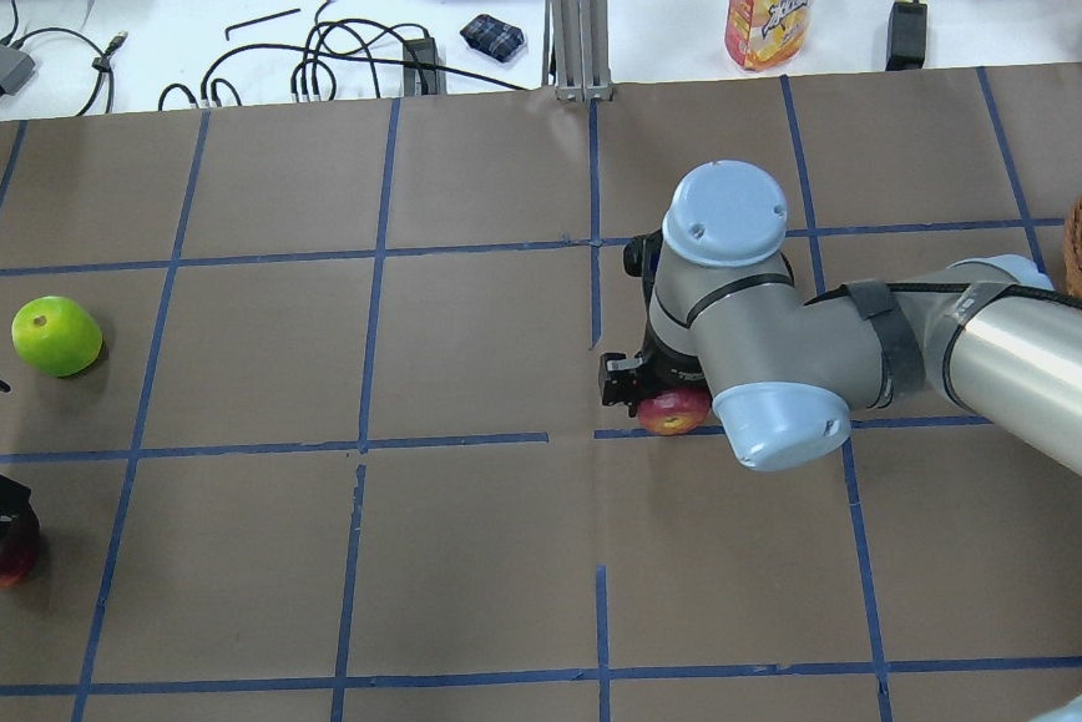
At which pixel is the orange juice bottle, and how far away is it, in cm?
(758, 34), 116.3 cm
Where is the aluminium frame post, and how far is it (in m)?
(581, 28), 0.976 m
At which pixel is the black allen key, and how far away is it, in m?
(283, 14), 1.285 m
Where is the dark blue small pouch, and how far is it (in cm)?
(499, 39), 120.6 cm
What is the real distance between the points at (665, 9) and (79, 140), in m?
0.799
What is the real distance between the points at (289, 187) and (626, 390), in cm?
52.6
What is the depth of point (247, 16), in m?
1.289
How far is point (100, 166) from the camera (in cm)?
108.0
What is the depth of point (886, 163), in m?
1.001
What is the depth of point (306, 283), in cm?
98.6
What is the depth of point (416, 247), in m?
0.992
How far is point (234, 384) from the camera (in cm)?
93.6
